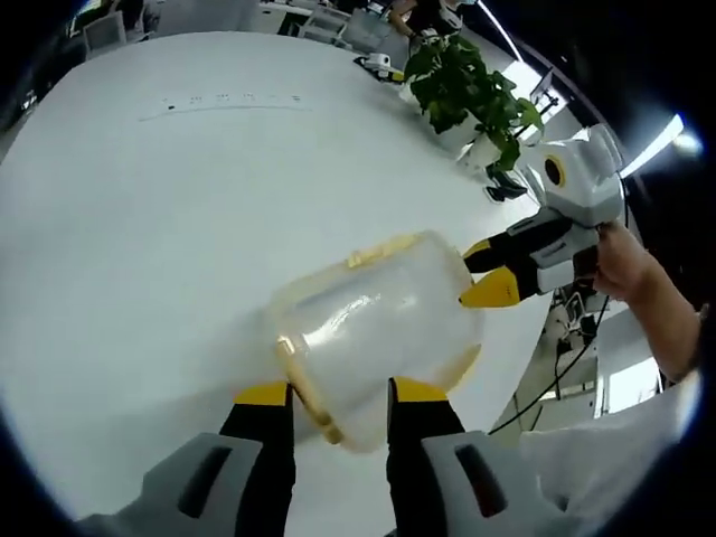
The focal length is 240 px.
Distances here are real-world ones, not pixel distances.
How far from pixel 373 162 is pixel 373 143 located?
0.182 feet

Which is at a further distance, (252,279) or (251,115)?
(251,115)

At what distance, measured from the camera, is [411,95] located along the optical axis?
554 mm

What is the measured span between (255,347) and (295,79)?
1.587 feet

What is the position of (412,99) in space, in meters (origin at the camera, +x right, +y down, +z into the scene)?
(0.178, -0.516, 0.557)

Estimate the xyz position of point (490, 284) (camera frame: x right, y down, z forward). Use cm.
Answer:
(10.7, 1.1, 16.3)

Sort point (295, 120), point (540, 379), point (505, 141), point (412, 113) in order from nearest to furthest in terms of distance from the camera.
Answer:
point (295, 120) → point (505, 141) → point (412, 113) → point (540, 379)

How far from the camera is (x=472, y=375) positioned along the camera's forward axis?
0.262 metres

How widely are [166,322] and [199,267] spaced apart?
2.17 inches

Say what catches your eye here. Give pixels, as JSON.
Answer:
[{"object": "white table", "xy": [145, 224]}]

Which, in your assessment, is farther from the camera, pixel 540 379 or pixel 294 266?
pixel 540 379

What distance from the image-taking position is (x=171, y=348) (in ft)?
0.443

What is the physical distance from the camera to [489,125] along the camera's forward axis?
40.8cm

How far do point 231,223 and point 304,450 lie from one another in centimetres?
21.0

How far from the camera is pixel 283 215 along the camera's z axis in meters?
0.226

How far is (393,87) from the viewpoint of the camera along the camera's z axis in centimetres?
56.2

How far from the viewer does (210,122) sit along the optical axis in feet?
0.742

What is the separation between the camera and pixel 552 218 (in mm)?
165
